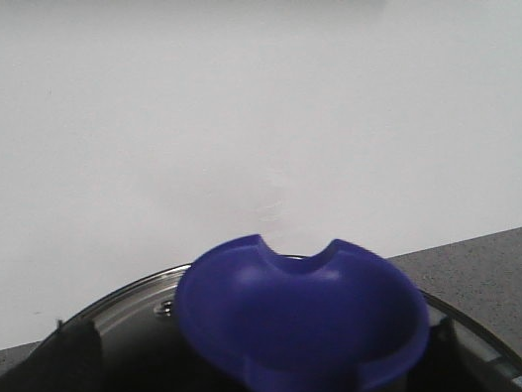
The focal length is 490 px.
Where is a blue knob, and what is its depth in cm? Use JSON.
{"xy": [314, 331], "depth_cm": 12.2}
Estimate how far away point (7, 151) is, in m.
0.317
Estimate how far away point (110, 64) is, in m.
0.320
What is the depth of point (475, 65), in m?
0.445
